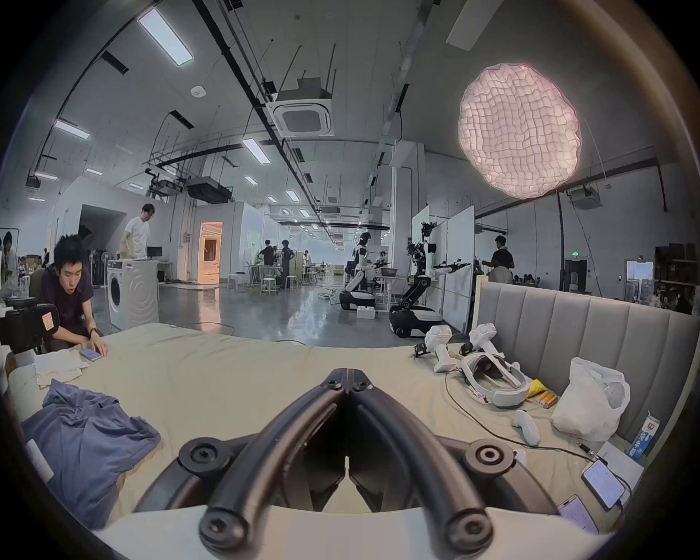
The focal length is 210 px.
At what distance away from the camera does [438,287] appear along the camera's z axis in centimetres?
364.5

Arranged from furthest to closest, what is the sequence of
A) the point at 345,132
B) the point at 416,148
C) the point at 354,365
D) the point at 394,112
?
the point at 416,148
the point at 345,132
the point at 394,112
the point at 354,365

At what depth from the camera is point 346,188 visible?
7589mm

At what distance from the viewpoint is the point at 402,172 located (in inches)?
224.52

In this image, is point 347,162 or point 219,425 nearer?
point 219,425

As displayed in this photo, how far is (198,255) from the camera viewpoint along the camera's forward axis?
606.7cm

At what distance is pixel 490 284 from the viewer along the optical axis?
921mm

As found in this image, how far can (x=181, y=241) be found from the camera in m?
5.49

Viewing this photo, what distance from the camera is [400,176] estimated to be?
18.758ft

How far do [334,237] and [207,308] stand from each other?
15.929ft

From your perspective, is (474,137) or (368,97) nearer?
(474,137)

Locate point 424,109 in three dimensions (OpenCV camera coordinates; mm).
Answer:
(1789, -4149, 3679)

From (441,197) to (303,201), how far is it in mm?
5032

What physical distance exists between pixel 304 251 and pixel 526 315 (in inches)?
271.82

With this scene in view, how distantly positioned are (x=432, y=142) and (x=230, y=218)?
280.42 inches

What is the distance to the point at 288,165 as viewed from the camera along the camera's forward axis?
486.5 cm

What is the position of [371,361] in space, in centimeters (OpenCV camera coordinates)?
(9.0, 34.9, 84.1)

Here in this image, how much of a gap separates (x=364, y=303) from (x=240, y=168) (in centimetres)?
657.8

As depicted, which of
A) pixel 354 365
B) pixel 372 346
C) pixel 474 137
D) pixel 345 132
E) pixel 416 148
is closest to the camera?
pixel 354 365

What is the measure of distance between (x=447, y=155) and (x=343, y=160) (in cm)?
363.3

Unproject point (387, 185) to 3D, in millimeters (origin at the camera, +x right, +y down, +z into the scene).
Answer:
(1292, -3362, 6745)

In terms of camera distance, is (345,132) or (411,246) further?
(345,132)

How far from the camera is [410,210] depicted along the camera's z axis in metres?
5.78
